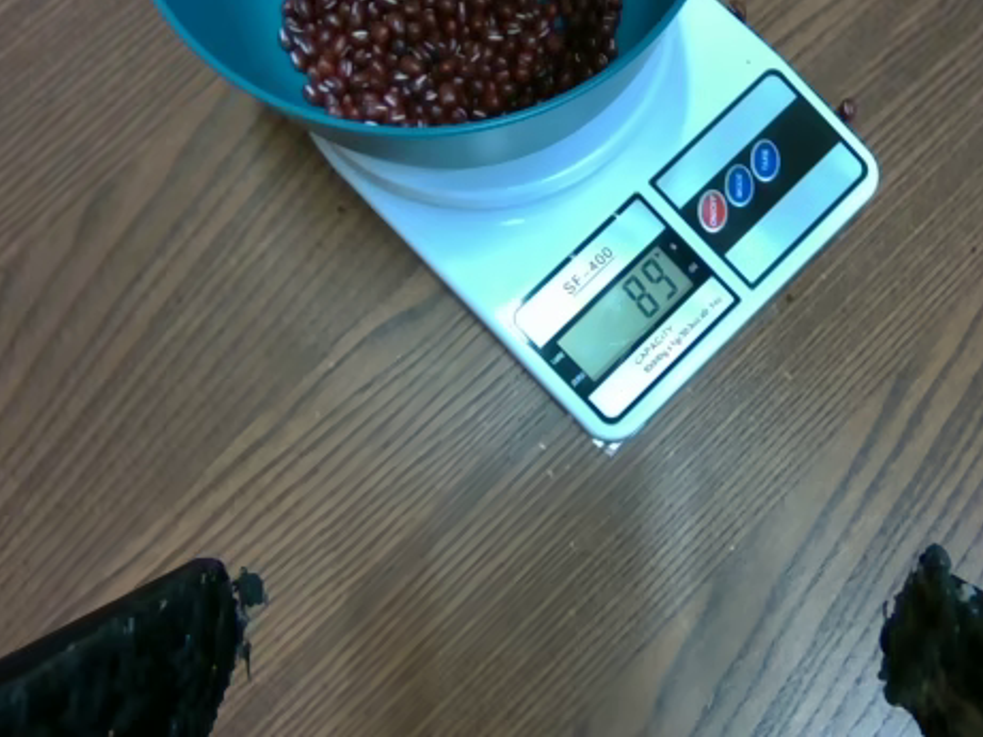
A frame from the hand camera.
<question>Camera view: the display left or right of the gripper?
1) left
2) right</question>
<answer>2</answer>
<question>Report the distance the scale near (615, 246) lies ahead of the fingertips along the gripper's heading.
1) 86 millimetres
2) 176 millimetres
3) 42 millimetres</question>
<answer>2</answer>
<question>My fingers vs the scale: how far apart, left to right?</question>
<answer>14 millimetres right</answer>
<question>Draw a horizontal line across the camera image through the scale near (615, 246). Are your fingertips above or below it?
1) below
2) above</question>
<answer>1</answer>
